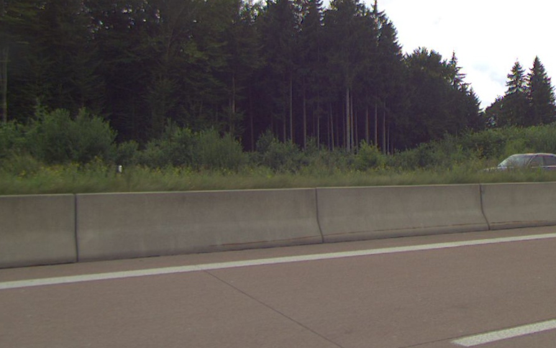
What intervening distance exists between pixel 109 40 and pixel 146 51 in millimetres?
4253

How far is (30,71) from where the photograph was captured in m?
62.6

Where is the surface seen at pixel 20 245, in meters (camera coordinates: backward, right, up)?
(-7.66, -3.05, -0.81)

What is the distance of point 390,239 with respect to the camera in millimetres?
9227

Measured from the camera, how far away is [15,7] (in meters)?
57.8

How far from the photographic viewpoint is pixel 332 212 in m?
9.69

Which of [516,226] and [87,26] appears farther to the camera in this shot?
[87,26]

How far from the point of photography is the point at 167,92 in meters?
68.6

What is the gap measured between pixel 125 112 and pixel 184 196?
6402cm

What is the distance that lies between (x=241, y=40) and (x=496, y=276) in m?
68.5

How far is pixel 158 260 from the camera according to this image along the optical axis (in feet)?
25.5

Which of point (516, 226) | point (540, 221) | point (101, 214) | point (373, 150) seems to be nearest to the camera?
point (101, 214)

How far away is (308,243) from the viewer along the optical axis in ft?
29.1

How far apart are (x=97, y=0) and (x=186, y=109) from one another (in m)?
15.4

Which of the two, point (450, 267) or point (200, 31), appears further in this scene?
point (200, 31)

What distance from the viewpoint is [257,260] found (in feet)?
24.9

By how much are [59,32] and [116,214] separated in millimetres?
59607

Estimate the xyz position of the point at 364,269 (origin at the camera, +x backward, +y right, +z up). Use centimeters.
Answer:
(-714, 102, -107)

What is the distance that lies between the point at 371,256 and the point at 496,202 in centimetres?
445

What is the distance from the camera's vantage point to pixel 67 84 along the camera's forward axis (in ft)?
211

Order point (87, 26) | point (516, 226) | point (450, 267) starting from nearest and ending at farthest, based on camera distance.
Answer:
point (450, 267), point (516, 226), point (87, 26)

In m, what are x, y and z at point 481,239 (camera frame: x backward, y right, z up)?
(-9.12, 3.10, -0.96)

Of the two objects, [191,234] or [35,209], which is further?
[191,234]
